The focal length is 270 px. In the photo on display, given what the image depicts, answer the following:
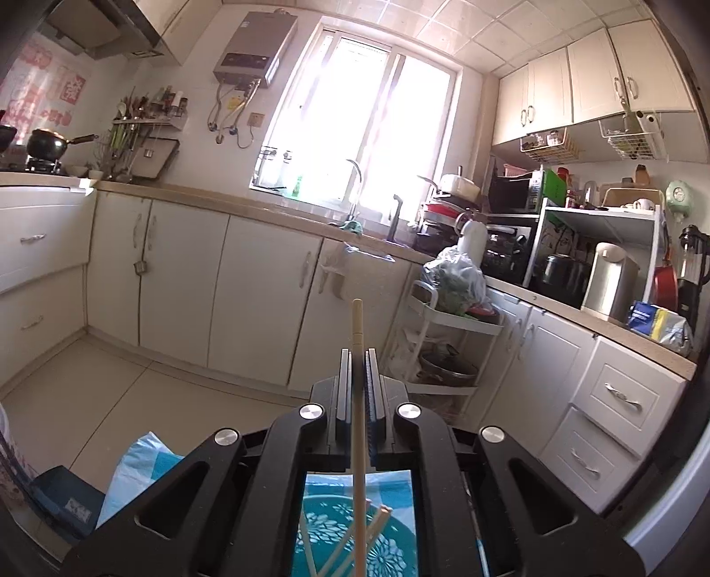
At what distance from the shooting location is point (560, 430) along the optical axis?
57.4 centimetres

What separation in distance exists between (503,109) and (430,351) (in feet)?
5.54

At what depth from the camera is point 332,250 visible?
3.335 ft

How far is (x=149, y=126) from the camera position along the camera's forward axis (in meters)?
1.07

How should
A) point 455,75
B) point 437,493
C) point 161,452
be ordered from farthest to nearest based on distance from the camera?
point 455,75, point 161,452, point 437,493

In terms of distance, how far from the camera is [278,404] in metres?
1.10

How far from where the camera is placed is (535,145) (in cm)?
111.4

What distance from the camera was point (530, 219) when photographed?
3.630 ft

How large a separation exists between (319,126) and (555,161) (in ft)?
4.78

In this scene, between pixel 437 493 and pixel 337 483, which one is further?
pixel 337 483

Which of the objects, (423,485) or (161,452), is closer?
(423,485)

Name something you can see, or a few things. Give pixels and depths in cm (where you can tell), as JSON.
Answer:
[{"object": "teal perforated plastic basket", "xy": [339, 510], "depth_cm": 17.4}, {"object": "pale wooden chopstick", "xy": [357, 328]}]

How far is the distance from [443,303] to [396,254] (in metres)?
0.29

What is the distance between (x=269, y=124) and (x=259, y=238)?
0.86 metres

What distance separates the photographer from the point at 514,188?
1.32 meters

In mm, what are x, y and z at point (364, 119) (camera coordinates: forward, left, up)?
(1515, -70, 1086)

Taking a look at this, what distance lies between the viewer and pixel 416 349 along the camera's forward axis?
3.049ft

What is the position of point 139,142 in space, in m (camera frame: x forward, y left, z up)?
(1.060, 1.259, 0.860)
